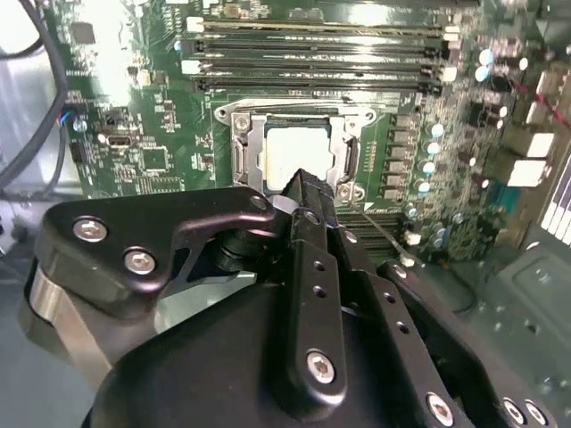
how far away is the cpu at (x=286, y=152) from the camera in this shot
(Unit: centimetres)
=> 23.0
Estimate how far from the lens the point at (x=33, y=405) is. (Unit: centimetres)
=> 17.8
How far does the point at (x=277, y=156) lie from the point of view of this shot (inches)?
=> 9.1
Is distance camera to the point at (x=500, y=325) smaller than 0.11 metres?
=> no
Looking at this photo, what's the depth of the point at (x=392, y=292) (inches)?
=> 4.0
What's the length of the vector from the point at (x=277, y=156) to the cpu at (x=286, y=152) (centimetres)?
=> 0.6
